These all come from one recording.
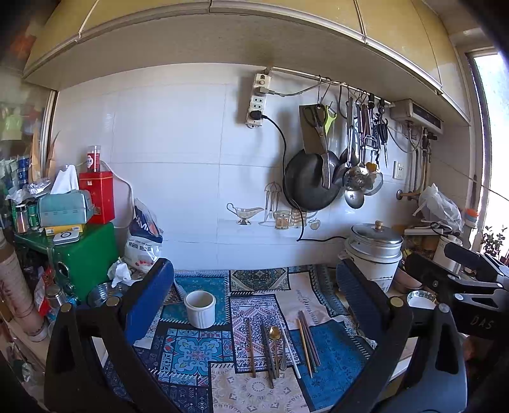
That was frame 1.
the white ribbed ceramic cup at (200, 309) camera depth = 0.464 m
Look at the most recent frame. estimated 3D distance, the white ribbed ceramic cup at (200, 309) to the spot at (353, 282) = 0.490 m
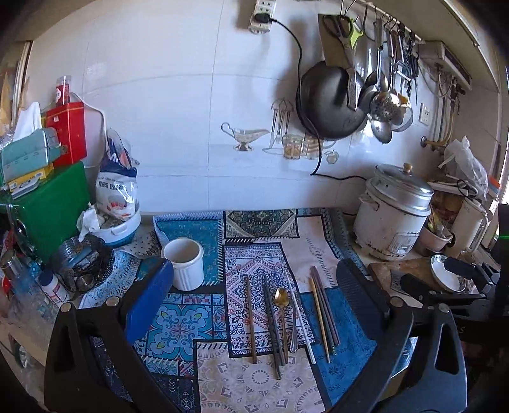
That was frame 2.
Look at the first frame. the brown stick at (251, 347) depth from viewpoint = 0.435 m
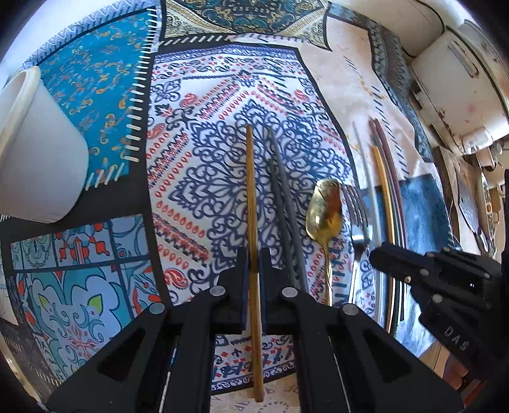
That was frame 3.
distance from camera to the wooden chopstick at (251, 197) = 0.130 m
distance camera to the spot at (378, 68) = 0.230 m
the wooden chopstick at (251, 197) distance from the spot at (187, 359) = 0.103 m
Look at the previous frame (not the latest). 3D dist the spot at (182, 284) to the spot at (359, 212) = 0.585 m
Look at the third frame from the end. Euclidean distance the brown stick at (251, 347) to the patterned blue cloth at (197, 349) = 0.148 m
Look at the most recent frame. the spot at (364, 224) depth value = 0.155 m
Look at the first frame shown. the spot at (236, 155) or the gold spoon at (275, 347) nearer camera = the gold spoon at (275, 347)
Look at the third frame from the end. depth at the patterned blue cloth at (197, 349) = 0.403 m
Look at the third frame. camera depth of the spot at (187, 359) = 0.043 m
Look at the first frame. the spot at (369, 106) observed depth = 0.606 m
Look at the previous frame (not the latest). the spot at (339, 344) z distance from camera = 0.298 m
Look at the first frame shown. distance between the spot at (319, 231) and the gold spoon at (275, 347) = 0.486 m
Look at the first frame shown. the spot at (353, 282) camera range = 0.091 m
